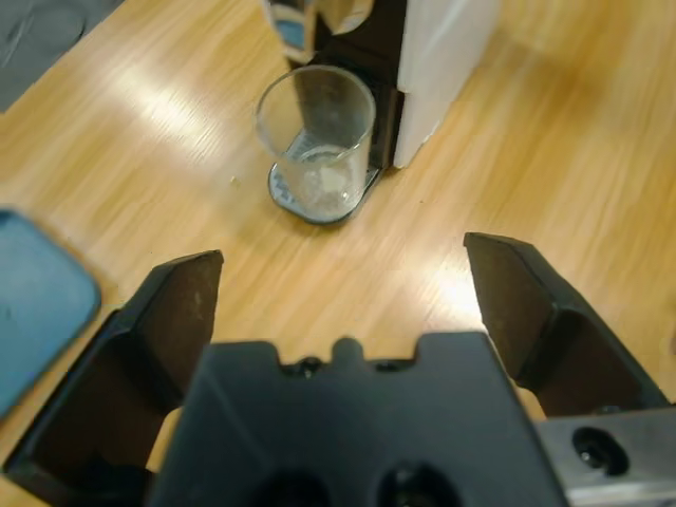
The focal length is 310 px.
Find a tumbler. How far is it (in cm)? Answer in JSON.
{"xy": [315, 133], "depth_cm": 27.4}
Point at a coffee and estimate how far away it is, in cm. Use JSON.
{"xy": [324, 183], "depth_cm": 21.2}
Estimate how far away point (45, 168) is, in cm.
31.2
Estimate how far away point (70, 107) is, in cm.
33.2
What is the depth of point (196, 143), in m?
0.32
